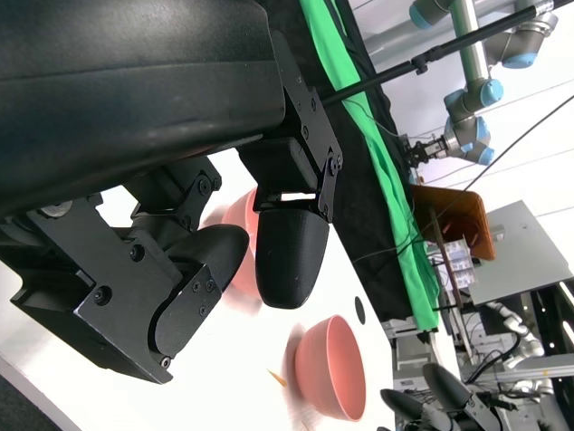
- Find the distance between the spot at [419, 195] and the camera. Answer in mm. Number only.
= 1287
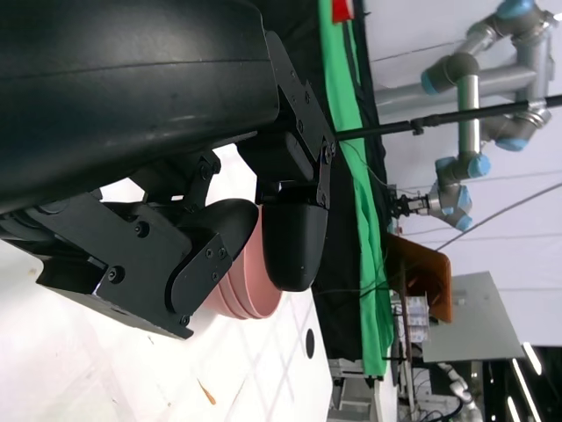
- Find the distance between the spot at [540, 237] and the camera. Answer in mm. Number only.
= 2338
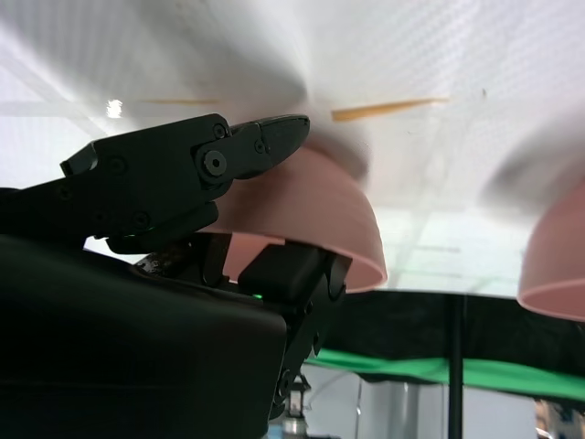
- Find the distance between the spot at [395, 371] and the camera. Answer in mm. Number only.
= 786
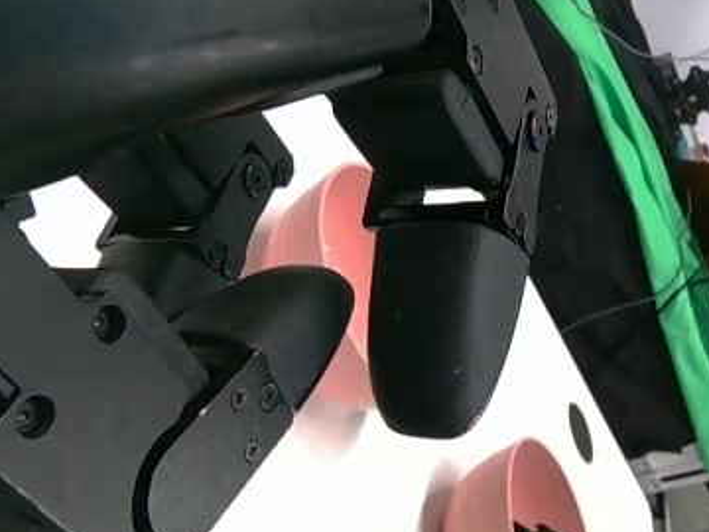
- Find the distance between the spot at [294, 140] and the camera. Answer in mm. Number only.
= 433
